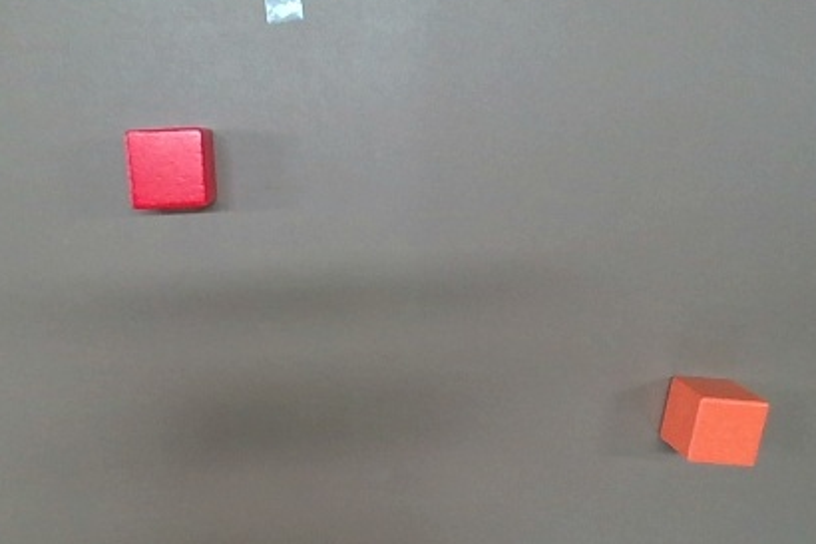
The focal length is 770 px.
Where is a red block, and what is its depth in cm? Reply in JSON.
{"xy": [168, 160], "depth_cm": 48.3}
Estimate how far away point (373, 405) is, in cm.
57.9
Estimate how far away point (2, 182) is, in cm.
53.4
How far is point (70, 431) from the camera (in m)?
0.58
